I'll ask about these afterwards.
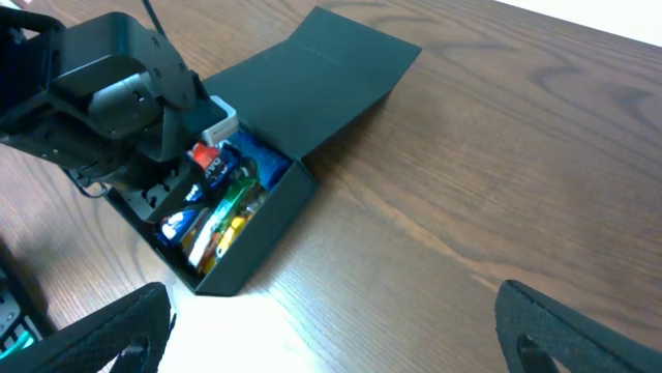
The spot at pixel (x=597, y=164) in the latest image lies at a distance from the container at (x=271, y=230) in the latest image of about 15 inches.
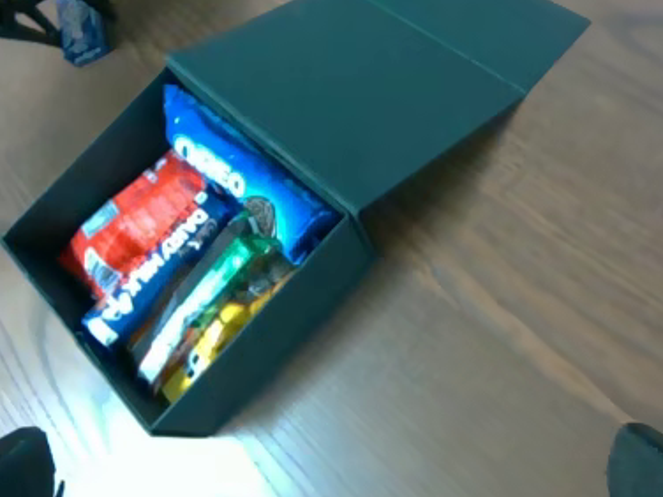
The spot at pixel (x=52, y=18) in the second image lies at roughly 23 inches from the camera.
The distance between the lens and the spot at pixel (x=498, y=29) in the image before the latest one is 18 inches.
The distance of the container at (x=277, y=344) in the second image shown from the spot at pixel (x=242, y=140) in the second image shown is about 6 inches.
